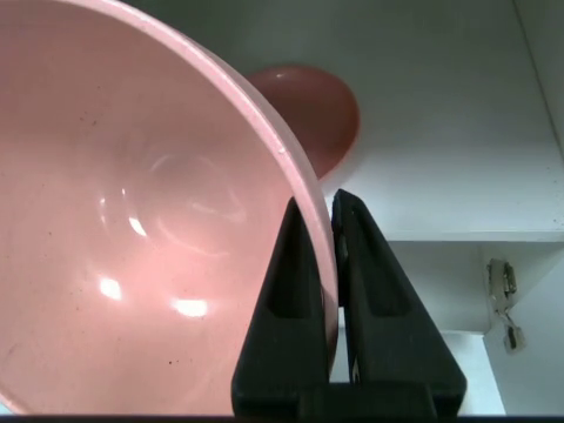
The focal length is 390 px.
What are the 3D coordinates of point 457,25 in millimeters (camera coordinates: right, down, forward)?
(170, -180, 363)

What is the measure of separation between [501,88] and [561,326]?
201mm

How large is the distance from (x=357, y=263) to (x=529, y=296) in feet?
1.131

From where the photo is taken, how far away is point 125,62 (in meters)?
0.117

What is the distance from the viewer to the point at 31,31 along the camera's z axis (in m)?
0.106

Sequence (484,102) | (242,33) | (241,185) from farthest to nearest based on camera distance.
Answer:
1. (242,33)
2. (484,102)
3. (241,185)

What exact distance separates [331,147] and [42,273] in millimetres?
236

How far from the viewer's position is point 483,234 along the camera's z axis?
270 mm

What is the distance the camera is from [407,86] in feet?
1.123

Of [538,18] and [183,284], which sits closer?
[183,284]

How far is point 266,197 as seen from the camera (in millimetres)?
136

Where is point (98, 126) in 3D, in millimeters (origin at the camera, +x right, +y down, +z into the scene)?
(-66, -30, 141)

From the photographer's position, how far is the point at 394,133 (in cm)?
32.2

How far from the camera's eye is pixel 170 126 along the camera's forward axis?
0.138 m

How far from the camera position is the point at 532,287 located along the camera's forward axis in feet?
1.114

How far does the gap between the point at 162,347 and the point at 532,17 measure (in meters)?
0.390

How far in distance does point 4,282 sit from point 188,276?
6.4 cm

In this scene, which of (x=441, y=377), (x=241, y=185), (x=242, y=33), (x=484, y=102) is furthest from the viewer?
(x=242, y=33)

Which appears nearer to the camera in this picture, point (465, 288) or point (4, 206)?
point (4, 206)

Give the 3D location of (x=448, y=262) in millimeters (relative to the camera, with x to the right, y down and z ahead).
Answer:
(229, 71, 517)

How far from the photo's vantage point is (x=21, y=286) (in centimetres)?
14.6

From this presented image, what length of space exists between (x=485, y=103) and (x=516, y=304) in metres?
0.207

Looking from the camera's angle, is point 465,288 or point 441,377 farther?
point 465,288
